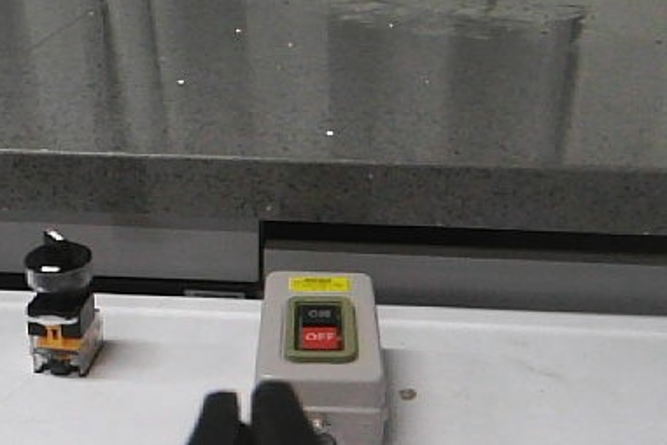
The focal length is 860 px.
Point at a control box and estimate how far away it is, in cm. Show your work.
Position in the image: (319, 333)
Edge pixels: (256, 368), (382, 368)
Apparent span = 382 - 256 = 126 px
Actual span: about 5.6 cm
Distance = focal length * actual span / apparent span = 860 * 5.6 / 126 = 38.2 cm
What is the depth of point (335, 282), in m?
0.447
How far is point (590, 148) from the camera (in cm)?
50.4
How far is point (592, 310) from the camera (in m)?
0.521
